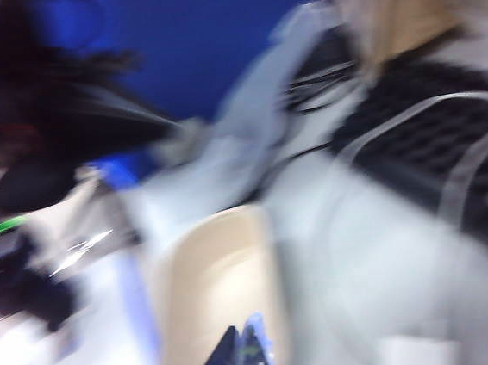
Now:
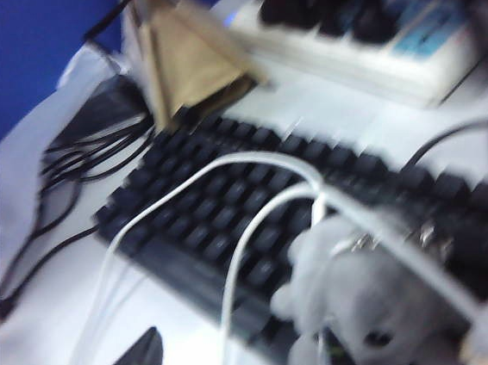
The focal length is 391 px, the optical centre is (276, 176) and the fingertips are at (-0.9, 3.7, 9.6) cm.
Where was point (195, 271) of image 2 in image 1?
[415, 179]
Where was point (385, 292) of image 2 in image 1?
out of view
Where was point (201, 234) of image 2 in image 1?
[423, 151]
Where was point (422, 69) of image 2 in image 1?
out of view
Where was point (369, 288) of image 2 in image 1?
out of view
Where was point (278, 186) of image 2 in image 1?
out of view
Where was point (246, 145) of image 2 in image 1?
[463, 84]
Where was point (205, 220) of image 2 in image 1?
[426, 142]
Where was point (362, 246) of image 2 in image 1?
out of view
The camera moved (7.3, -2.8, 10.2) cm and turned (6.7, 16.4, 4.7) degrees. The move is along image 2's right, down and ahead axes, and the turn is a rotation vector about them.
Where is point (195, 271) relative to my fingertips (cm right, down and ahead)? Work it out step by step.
Same point in image 1: (415, 179)
Lens distortion: small
Corrected for the turn = (415, 179) rotated by (-6.7, -16.4, -4.7) degrees = (300, 217)
Disparity in x = 300 - 195 = 105 px
Pixels from centre = 300 - 276 = 24 px
Depth = (focal length × move right - pixels from centre × move ahead) / disparity = (391 × 7.3 - 24 × 10.2) / 105 = (2854.3 - 244.8) / 105 = 2609.5 / 105 = 24.9 cm
Right of the camera = (x - centre x) × depth / focal length = (195 - 276) × 24.9 / 391 = -5.2 cm
Down from the camera = (y - centre y) × depth / focal length = (271 - 176) × 24.9 / 391 = 6.0 cm
From the fingertips = (right, down, depth) - fingertips = (-5.2, 6.0, 24.9) - (-0.9, 3.7, 9.6) = (-4.3, 2.3, 15.3) cm
Would closing now pinch that exact spot? no
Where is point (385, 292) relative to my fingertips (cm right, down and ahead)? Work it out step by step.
Same point in image 1: out of view, so can't triangulate
Estimated depth ≈ 13.8 cm
Right of the camera = (x - centre x) × depth / focal length = (385 - 276) × 13.8 / 391 = 3.8 cm
Down from the camera = (y - centre y) × depth / focal length = (292 - 176) × 13.8 / 391 = 4.1 cm
From the fingertips = (right, down, depth) - fingertips = (3.8, 4.1, 13.8) - (-0.9, 3.7, 9.6) = (4.7, 0.4, 4.2) cm
Would closing now pinch that exact spot? no
